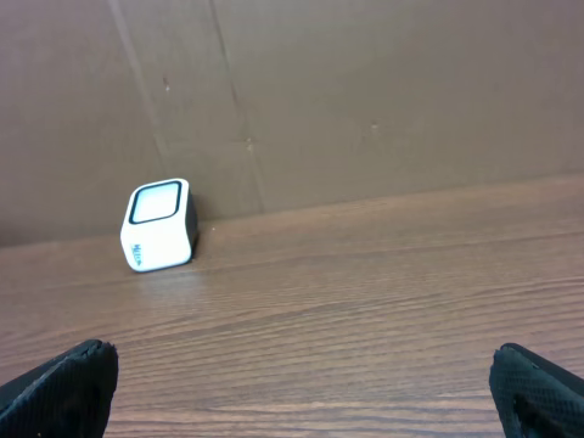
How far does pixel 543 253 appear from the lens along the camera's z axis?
413mm

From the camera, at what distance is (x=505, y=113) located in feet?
1.798

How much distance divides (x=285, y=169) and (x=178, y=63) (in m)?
0.220

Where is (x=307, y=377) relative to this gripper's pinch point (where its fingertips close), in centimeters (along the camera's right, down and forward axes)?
(1.0, 9.8, 23.4)

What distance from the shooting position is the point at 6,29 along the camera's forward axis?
0.587m

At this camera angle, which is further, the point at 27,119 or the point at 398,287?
the point at 27,119

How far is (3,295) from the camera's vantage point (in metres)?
0.580

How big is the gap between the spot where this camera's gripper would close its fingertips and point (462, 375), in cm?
25.5

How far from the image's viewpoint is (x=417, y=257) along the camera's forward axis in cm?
45.3

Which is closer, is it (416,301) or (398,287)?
(416,301)

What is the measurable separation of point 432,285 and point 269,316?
0.172 meters

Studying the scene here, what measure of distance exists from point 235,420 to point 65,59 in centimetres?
57.0

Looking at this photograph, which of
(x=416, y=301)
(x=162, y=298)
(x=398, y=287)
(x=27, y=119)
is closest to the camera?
(x=416, y=301)

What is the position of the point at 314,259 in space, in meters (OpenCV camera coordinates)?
(0.029, 0.051, 0.497)

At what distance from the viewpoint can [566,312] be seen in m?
0.333

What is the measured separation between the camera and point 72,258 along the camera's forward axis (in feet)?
2.128

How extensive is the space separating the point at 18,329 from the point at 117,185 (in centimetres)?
27.2

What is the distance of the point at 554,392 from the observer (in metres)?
0.070

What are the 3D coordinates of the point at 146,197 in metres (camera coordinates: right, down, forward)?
(-0.211, -0.031, 0.583)

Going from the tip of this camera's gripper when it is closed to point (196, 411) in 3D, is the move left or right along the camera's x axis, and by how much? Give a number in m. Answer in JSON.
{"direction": "left", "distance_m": 0.080}

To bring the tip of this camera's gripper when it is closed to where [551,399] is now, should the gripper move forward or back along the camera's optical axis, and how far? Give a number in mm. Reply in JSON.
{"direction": "back", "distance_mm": 25}

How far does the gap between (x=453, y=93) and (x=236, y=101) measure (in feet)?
1.024

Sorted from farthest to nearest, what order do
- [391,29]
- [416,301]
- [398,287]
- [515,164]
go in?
[515,164]
[391,29]
[398,287]
[416,301]

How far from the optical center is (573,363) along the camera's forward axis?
0.286 metres

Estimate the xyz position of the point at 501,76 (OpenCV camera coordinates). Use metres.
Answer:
(0.289, -0.196, 0.528)

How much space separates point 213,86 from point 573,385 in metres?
0.587

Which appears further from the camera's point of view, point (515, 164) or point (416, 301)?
point (515, 164)
